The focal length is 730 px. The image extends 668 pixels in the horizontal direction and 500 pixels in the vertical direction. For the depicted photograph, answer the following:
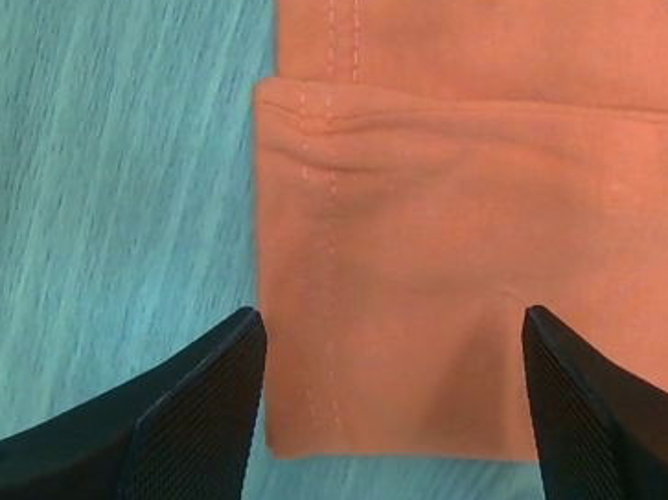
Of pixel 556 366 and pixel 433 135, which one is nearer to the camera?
pixel 556 366

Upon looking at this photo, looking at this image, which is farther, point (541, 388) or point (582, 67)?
point (582, 67)

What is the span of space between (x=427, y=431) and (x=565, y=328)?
6.3 cm

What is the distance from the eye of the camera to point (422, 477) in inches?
7.22

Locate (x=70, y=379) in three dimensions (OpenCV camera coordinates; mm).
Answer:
(-65, 32, 189)

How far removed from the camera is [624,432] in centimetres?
8.0

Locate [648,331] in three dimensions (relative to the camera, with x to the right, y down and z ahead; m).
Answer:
(0.075, 0.020, 0.166)

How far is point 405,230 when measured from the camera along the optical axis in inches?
6.63

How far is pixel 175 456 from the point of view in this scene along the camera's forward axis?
0.101m

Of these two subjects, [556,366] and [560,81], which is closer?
[556,366]

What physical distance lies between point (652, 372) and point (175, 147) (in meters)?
0.125

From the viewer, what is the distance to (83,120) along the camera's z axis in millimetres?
176

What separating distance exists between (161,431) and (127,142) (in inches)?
3.83

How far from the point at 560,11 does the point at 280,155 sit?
0.233 ft

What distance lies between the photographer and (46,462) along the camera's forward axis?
0.258ft

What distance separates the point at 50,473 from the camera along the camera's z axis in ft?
0.240

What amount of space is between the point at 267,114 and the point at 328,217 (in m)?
0.027

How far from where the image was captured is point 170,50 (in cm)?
17.1

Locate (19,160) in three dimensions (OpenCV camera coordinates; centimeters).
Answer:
(-7.4, -2.1, 18.0)

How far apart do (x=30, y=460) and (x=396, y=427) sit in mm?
113

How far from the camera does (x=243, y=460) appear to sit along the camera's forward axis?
0.137 meters
